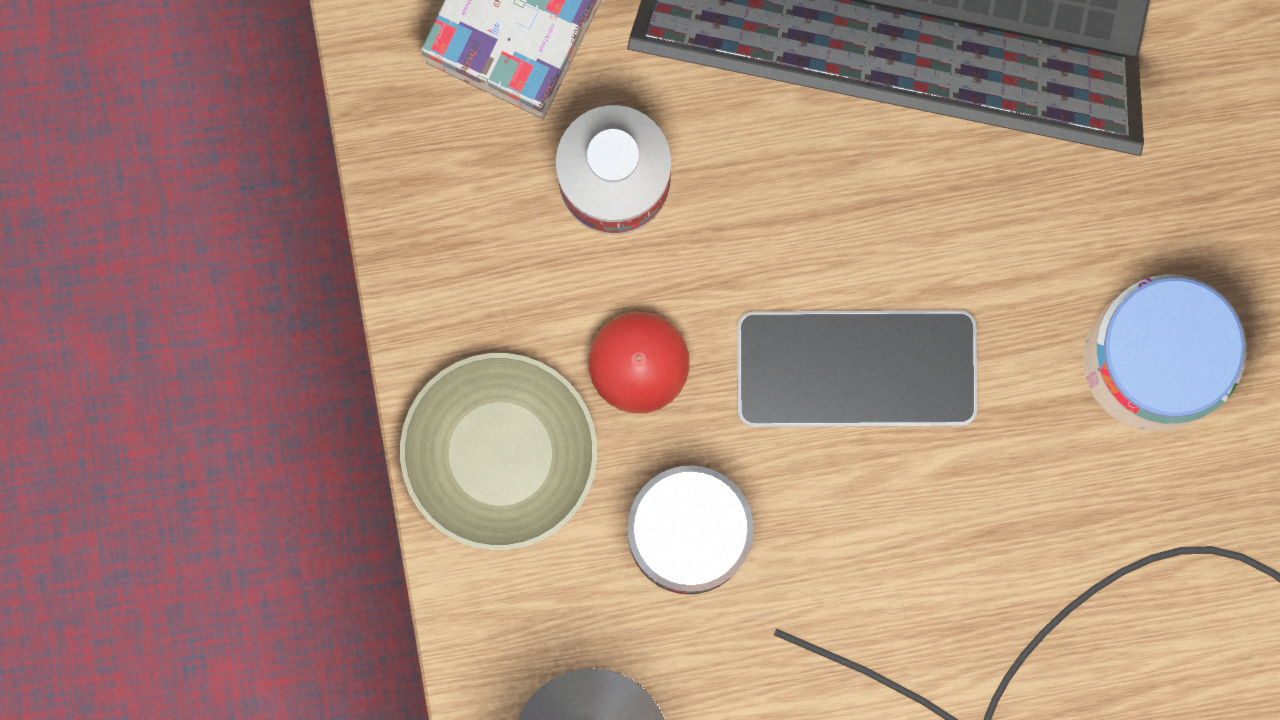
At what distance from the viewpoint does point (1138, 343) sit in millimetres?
2733

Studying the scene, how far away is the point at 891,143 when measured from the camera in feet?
9.37

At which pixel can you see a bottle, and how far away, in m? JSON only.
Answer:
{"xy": [613, 169], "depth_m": 2.715}

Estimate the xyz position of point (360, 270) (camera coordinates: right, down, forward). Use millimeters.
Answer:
(-171, -55, 2850)

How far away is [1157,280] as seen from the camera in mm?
2737

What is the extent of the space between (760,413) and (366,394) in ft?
2.30

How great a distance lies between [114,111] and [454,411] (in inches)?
29.48

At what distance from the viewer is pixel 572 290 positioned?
2.85m

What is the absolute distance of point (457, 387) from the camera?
282.7 centimetres

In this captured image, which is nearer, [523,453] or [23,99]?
[523,453]

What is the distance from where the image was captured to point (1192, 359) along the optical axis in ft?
8.96

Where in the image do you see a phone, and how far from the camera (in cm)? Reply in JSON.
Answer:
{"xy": [857, 368], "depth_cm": 283.7}

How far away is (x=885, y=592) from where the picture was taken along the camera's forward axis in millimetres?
2836

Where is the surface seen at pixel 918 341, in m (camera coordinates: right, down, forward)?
(0.170, -0.011, 2.838)

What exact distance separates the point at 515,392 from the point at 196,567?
69.8cm

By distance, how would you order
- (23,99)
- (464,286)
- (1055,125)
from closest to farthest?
(1055,125), (464,286), (23,99)

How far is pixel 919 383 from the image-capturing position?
9.306ft

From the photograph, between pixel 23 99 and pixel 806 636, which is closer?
pixel 806 636

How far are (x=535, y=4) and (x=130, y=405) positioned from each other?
79.3 cm
